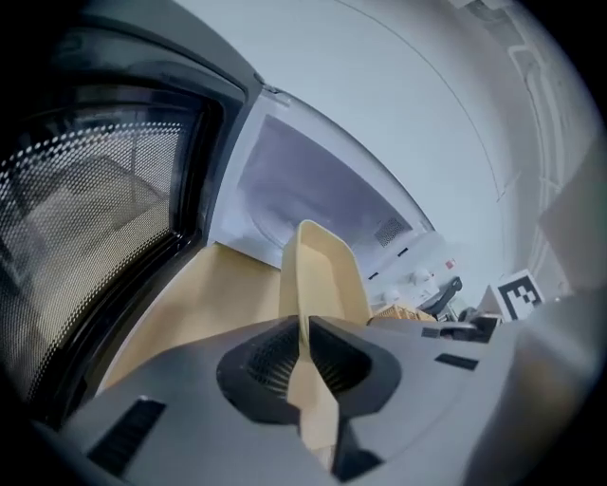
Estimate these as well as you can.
Find the distance between point (380, 229) and the camera.
293 millimeters
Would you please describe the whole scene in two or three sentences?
A wide-angle view shows dark gripper jaws pinching a pale yellow, tray-like object with raised edges. On the left is a dark door with a perforated mesh window, next to a light-framed appliance. The background is pale, with a black-and-white square marker and some small items on the right.
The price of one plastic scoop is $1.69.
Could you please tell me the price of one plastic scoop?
One plastic scoop costs $1.69.
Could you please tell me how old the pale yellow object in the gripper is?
Sorry, I can't tell its age.
Depth comparison between point (413, 235) and the container at (323, 275): which is farther?
point (413, 235)
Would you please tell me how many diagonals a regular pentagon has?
A regular pentagon has five diagonals.
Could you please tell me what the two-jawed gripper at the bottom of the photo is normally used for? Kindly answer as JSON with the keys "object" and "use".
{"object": "gripper", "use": "grasping and holding objects"}
